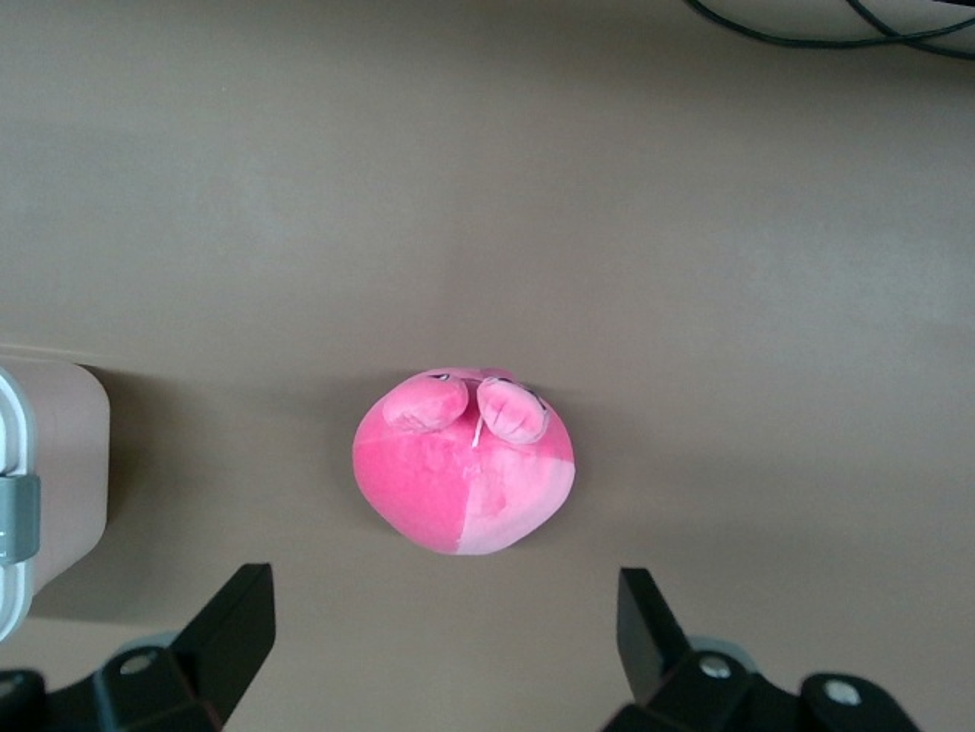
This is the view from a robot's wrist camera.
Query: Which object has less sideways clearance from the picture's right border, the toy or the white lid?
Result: the toy
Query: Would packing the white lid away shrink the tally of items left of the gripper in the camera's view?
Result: yes
